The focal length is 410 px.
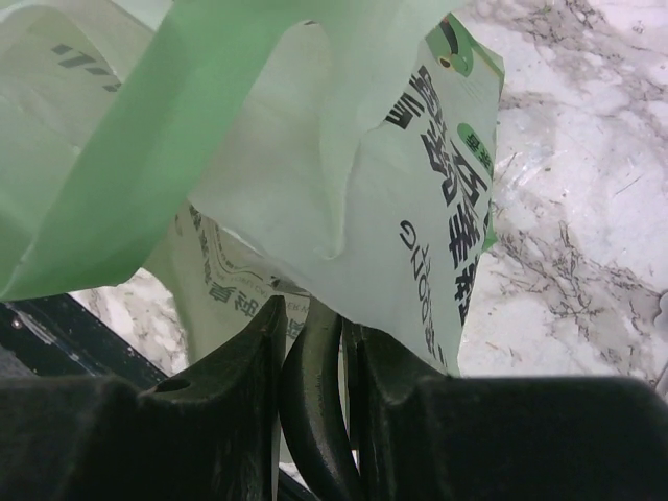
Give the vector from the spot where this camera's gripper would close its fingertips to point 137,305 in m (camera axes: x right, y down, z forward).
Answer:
(-0.203, 0.038, 0.282)

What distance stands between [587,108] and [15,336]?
0.631m

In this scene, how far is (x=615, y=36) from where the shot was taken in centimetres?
27.4

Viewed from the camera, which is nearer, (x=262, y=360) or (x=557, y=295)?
(x=262, y=360)

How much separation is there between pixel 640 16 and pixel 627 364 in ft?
0.827

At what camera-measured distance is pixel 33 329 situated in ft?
1.558

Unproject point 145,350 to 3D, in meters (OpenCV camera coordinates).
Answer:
(-0.206, 0.106, 0.443)

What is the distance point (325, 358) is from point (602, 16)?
31.1 centimetres

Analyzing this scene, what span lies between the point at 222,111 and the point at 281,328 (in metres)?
0.066

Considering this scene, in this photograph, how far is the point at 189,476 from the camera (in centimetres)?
5.5

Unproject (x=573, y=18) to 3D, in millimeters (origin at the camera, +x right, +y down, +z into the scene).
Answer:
(162, -160, 277)

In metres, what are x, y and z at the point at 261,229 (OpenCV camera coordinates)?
(-0.016, -0.005, 0.087)

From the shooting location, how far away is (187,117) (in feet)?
0.241

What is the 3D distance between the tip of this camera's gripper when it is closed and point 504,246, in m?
0.225

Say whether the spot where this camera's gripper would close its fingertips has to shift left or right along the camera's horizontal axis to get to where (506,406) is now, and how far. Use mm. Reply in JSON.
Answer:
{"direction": "right", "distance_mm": 21}

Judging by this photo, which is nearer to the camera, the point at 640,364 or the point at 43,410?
the point at 43,410

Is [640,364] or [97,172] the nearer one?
[97,172]

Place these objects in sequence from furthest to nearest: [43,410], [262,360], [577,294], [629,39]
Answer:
1. [577,294]
2. [629,39]
3. [262,360]
4. [43,410]

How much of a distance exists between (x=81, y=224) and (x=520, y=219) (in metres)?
0.310

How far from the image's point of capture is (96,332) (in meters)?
0.456

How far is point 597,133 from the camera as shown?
0.289m

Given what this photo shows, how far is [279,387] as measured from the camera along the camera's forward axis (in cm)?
10.3

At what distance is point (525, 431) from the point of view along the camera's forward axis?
3.2cm

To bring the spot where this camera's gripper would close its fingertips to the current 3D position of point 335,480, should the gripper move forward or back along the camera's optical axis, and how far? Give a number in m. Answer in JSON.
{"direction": "back", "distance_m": 0.063}

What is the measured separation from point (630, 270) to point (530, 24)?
0.194 metres

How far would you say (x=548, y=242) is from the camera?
0.315 m

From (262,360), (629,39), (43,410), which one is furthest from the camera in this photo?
(629,39)
